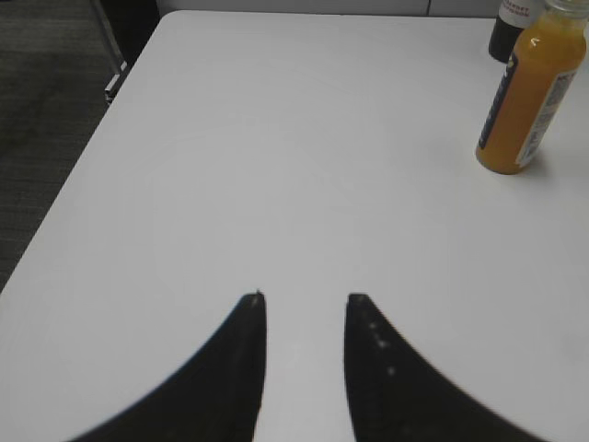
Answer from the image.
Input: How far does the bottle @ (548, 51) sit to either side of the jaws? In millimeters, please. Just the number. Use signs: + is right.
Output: 198
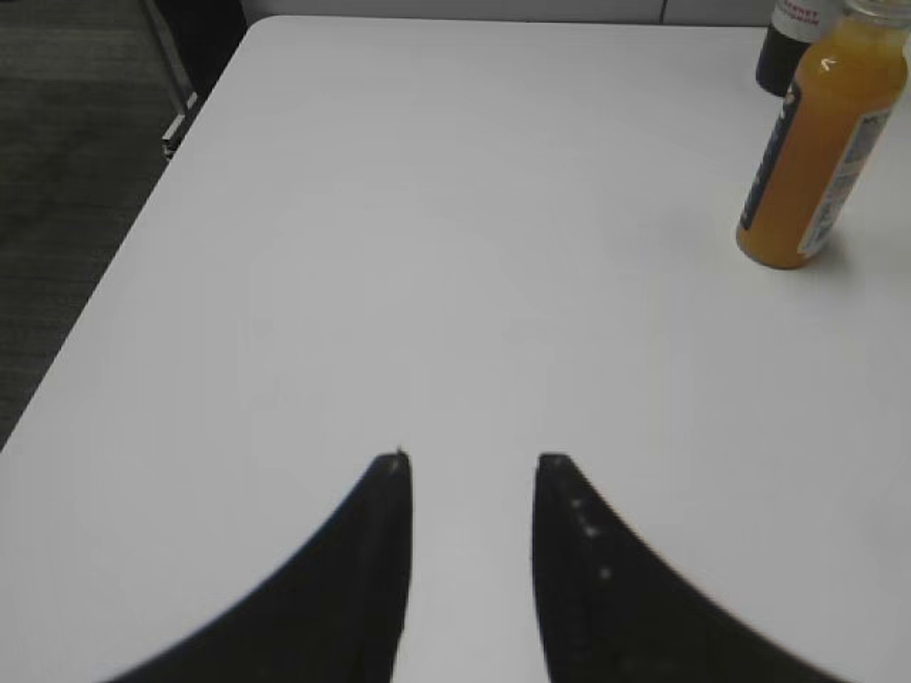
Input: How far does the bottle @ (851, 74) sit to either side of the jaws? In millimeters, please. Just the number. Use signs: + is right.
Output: 198
